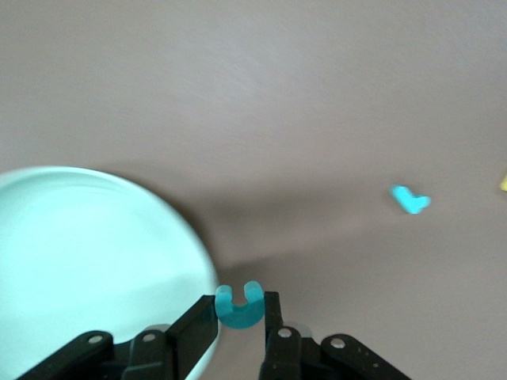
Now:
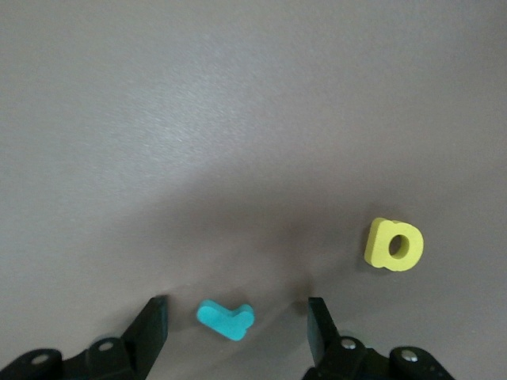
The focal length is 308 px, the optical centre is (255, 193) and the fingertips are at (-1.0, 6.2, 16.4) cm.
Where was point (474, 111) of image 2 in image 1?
out of view
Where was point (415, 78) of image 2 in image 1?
out of view
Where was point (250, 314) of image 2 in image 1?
[427, 199]
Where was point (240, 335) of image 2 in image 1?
[416, 210]
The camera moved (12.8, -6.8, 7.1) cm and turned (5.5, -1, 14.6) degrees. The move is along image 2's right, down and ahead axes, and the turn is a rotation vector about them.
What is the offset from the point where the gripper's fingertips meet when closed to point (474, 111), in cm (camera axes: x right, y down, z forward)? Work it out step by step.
Match in image 1: out of view, so can't triangulate
Depth by eye ≈ 15.1 cm
Right of the camera = (x − centre x) × depth / focal length = (474 − 255) × 15.1 / 308 = 10.7 cm
Down from the camera = (y − centre y) × depth / focal length = (111 − 193) × 15.1 / 308 = -4.0 cm
From the fingertips = (right, down, depth) − fingertips = (10.7, -4.0, 15.1) − (-1.0, 6.2, 16.4) = (11.7, -10.2, -1.3) cm
Between the fingers? no
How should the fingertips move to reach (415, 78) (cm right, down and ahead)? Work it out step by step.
Match in image 1: out of view, so can't triangulate
Depth by eye ≈ 14.9 cm
Right of the camera = (x − centre x) × depth / focal length = (415 − 255) × 14.9 / 308 = 7.7 cm
Down from the camera = (y − centre y) × depth / focal length = (78 − 193) × 14.9 / 308 = -5.6 cm
From the fingertips = (right, down, depth) − fingertips = (7.7, -5.6, 14.9) − (-1.0, 6.2, 16.4) = (8.7, -11.8, -1.5) cm
Between the fingers? no
